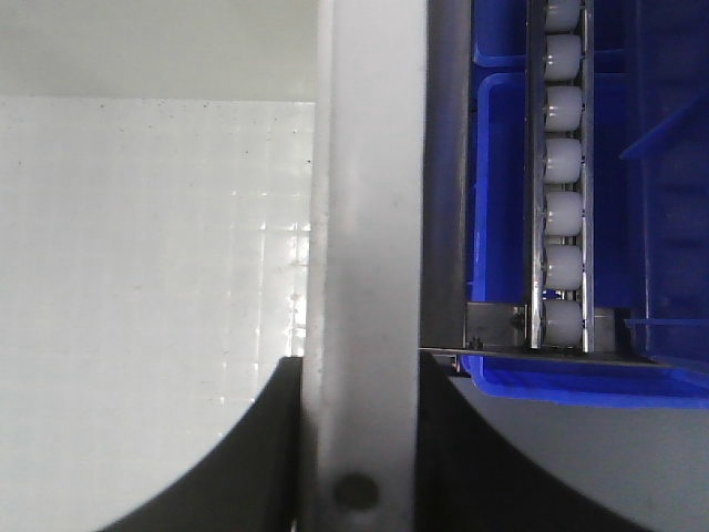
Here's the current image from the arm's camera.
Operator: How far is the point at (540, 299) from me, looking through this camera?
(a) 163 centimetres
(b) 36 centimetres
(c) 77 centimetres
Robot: (b) 36 centimetres
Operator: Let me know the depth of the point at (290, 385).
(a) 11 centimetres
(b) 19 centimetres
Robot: (a) 11 centimetres
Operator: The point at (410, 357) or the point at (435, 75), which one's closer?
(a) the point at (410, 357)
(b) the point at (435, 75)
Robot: (a) the point at (410, 357)
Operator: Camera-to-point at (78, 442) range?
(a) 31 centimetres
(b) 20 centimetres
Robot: (a) 31 centimetres
